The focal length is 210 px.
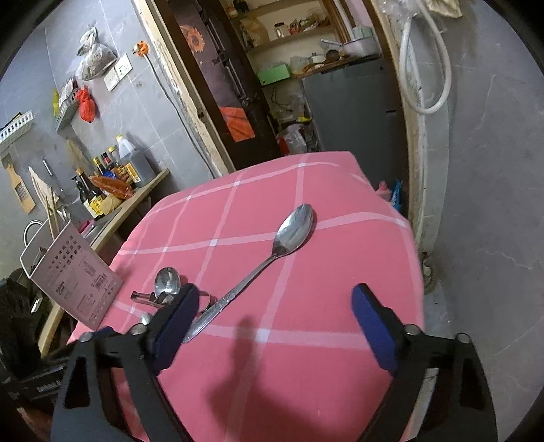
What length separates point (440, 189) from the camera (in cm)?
59.0

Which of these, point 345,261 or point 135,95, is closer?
point 345,261

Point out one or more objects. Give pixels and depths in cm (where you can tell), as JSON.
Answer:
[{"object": "holder", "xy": [74, 282]}, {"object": "grey cabinet", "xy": [350, 108], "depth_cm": 81.0}, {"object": "long spoon", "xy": [292, 227], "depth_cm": 18.2}]

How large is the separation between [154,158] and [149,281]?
27.67 inches

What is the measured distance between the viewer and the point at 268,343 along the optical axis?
11.6cm

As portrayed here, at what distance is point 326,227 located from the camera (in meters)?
0.179

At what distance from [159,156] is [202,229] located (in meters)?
0.663

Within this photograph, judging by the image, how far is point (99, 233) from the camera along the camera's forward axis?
0.532m

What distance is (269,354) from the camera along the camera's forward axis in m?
0.110

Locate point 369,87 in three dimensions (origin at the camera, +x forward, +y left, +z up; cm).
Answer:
(72.0, -43.7, 64.7)

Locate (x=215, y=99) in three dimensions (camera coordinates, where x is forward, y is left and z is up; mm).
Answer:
(1262, 418, 942)

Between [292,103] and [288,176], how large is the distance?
1.731m

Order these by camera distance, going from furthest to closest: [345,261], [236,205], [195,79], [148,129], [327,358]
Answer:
[148,129]
[195,79]
[236,205]
[345,261]
[327,358]

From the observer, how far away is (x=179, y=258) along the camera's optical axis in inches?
9.87

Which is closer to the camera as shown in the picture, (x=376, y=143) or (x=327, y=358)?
(x=327, y=358)

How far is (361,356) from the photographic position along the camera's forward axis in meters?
0.091

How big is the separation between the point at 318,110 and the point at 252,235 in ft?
2.864

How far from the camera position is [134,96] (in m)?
0.550
